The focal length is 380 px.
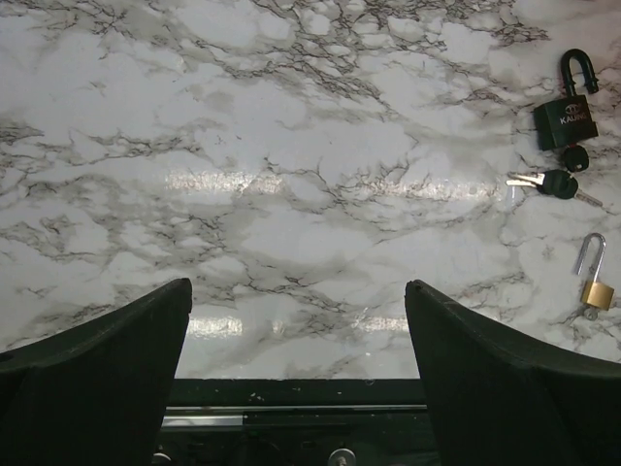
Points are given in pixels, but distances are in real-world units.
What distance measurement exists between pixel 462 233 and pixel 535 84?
183mm

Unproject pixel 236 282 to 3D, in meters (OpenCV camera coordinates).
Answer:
(-0.076, 0.045, 0.375)

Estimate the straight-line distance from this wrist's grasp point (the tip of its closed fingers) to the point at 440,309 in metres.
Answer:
0.059

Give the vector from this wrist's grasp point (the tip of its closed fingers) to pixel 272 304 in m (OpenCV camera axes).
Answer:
(-0.035, 0.048, 0.231)

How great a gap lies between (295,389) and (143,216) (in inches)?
9.03

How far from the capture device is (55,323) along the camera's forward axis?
1.160 ft

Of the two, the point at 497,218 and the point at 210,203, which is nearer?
the point at 210,203

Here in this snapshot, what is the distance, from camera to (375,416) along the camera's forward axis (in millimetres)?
399

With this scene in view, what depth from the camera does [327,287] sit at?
1.269ft

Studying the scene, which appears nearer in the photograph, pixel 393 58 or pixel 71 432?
pixel 71 432

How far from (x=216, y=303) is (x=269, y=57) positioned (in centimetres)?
24.7

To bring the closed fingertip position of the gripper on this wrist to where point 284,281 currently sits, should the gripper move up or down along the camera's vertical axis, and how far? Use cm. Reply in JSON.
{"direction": "down", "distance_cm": 2.5}

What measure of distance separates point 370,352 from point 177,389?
19.7cm

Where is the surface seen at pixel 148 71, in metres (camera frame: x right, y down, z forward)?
(-0.156, -0.158, 0.358)

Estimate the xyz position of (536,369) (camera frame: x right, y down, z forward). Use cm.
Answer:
(3.7, 2.2, 6.2)

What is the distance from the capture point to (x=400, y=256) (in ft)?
1.300

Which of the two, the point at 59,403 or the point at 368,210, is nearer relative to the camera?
the point at 59,403

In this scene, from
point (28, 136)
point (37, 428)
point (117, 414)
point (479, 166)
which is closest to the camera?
point (37, 428)

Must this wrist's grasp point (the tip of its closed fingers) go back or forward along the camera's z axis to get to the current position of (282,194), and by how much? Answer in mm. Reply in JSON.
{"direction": "forward", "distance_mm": 229}

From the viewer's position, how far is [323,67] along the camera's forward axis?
380 mm

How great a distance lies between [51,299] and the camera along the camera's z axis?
13.89 inches

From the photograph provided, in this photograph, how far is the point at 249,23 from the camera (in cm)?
36.9

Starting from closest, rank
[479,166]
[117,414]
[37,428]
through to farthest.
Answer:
1. [37,428]
2. [117,414]
3. [479,166]

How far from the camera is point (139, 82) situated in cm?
35.7

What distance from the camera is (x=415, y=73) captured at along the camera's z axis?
0.393 metres

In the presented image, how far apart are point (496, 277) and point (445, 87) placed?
21.0cm

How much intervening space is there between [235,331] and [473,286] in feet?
0.838
